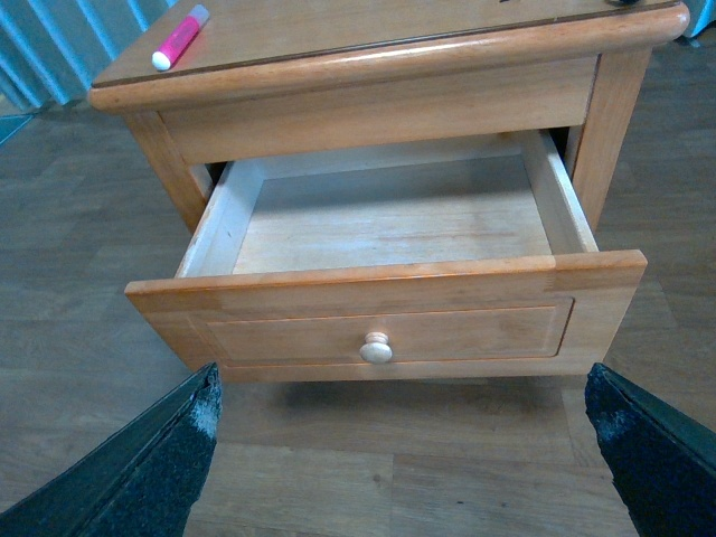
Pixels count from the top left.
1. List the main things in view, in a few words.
Wooden table, open drawer, pink and white marker-like item, wood-look floor, blue curtain-like material, dark gripper fingers
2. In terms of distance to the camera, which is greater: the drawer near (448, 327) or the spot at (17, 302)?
The spot at (17, 302)
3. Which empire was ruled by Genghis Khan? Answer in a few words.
The Mongol Empire
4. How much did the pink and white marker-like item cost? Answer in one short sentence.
I can't tell its price from the photo.
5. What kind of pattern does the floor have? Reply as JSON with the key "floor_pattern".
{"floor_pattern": "wood grain planks"}
